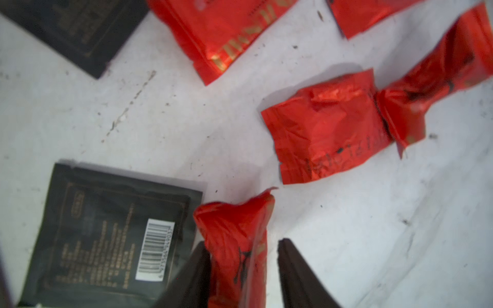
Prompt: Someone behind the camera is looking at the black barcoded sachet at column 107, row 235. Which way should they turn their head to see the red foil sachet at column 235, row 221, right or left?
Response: Right

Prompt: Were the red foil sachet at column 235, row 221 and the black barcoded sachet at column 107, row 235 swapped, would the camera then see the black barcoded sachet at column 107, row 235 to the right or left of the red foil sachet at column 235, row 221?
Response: Right

